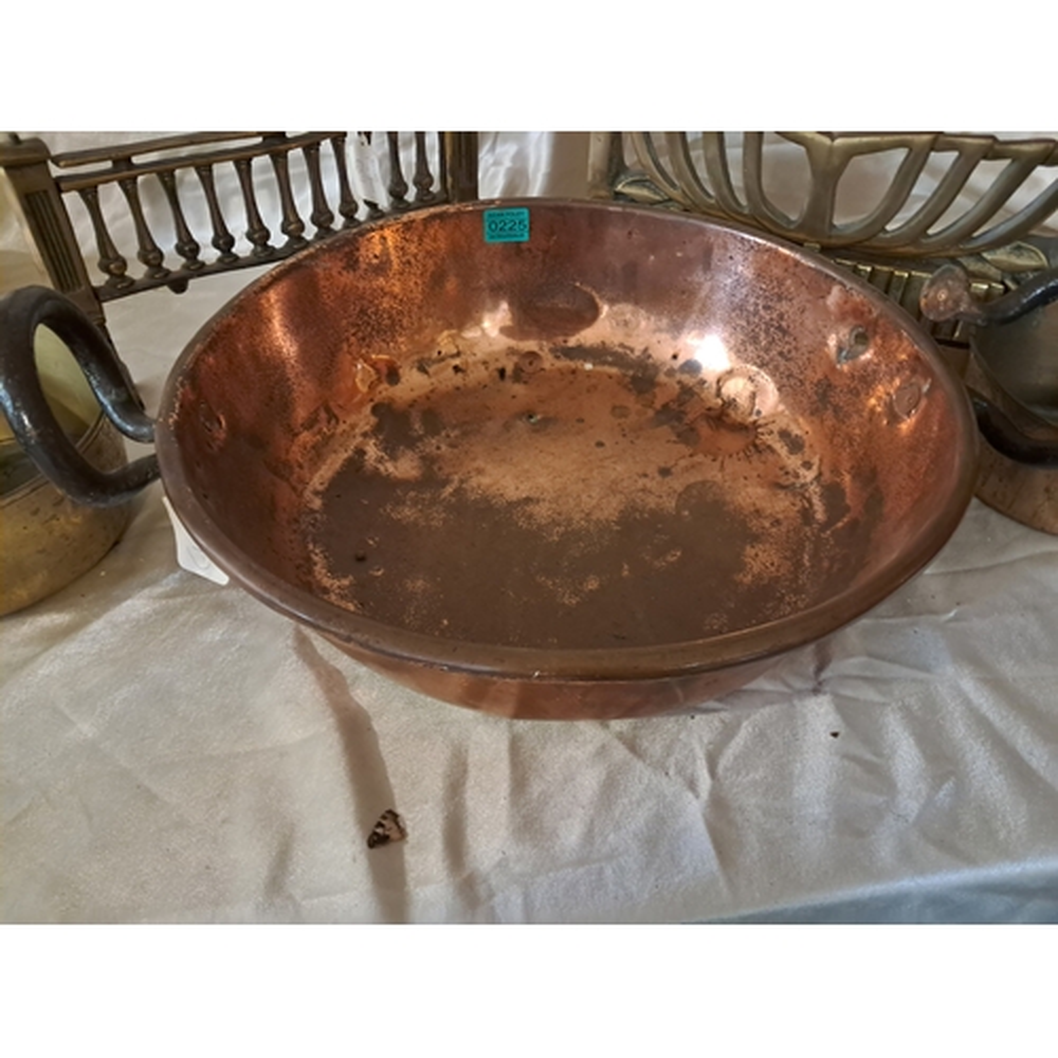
(1) How much distance separates the camera from the white price tag seen at (193, 551)?
Solution: around 22.8 inches
(2) From the camera, how far is the spot at pixel (415, 470)?
Solution: around 22.2 inches
(3) Could you estimate how far the spot at pixel (365, 375) is from the camera?
Solution: around 23.4 inches
(4) From this vantage point, how far off is the spot at pixel (379, 426)?
Solution: around 23.0 inches
(5) Depth reading at the spot at pixel (779, 733)?
Solution: around 20.8 inches
(6) Straight-line distance, the white price tag seen at (193, 551) to the spot at pixel (415, 470)?
Solution: around 3.8 inches
